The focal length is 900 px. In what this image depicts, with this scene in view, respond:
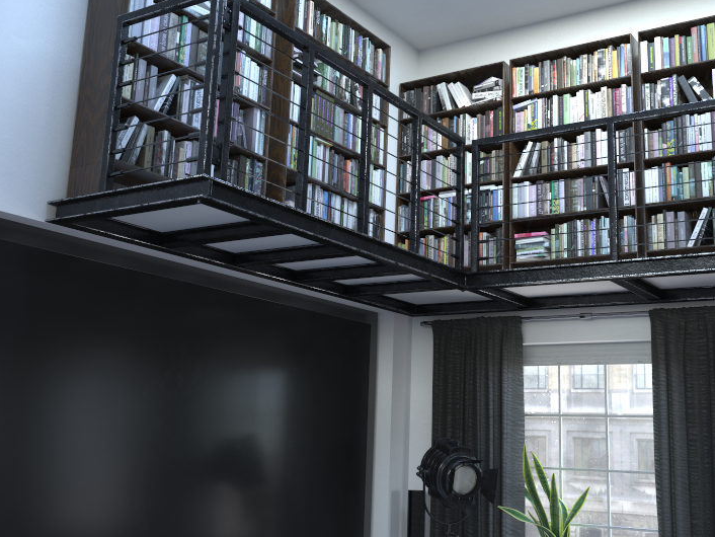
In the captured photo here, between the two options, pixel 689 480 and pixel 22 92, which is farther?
pixel 689 480

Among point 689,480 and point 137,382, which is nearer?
point 137,382

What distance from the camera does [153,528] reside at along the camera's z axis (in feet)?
15.0

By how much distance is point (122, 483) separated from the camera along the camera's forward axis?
14.5ft

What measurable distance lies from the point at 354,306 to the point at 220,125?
2.69m

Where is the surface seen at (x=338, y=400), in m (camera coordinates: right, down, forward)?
(-0.12, 0.87, 5.95)

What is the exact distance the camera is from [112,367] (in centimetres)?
443

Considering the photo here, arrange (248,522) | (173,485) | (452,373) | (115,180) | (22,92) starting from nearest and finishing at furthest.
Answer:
1. (22,92)
2. (115,180)
3. (173,485)
4. (248,522)
5. (452,373)

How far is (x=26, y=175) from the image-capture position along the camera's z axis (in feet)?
13.0

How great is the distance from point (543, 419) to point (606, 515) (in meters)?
0.72

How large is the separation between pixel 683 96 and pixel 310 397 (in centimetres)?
303

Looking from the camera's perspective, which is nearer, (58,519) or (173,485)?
(58,519)

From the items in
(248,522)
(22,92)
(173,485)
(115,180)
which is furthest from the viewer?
(248,522)

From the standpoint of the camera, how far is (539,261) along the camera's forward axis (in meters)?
5.79

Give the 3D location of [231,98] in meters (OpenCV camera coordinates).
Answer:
(-0.52, -0.70, 3.70)

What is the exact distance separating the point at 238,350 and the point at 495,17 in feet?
10.0

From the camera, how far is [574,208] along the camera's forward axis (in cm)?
573

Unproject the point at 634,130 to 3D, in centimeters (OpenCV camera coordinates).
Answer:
(174, -87, 557)

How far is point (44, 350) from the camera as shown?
4.11m

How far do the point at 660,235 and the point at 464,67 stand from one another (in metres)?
2.14

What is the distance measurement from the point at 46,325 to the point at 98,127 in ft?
3.05

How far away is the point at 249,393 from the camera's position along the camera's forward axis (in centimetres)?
523

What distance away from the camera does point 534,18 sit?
6357 millimetres
